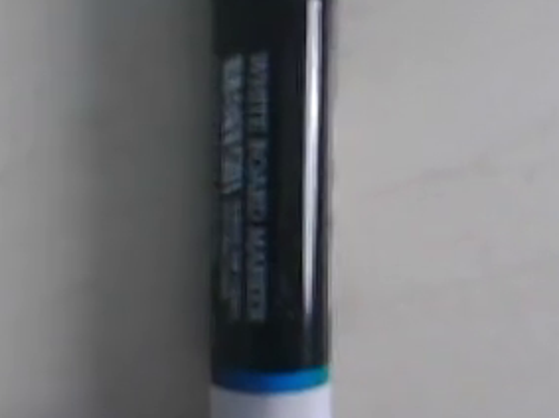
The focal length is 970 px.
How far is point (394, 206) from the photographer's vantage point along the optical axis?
0.412 ft

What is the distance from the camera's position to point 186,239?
11.9 centimetres

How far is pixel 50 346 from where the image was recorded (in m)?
0.12

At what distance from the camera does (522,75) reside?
0.13m

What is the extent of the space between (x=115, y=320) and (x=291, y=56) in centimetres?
3.8

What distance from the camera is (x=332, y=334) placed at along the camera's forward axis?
0.410 feet

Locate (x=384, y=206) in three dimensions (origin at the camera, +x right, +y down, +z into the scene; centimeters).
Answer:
(1.4, 0.0, 12.5)

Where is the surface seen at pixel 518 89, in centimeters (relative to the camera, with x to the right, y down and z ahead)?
(3.1, -1.6, 12.8)

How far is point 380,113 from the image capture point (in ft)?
0.41

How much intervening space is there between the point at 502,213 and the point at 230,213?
0.04 metres

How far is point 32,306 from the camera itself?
0.380 feet

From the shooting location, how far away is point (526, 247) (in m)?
0.13

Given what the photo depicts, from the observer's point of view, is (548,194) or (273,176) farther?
(548,194)

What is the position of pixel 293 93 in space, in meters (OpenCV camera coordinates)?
(0.002, -0.013, 0.110)

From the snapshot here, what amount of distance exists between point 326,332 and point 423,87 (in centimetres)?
3.4

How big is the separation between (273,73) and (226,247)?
20mm

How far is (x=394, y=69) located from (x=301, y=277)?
1.21 inches

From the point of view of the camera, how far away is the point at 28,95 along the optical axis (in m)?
0.11
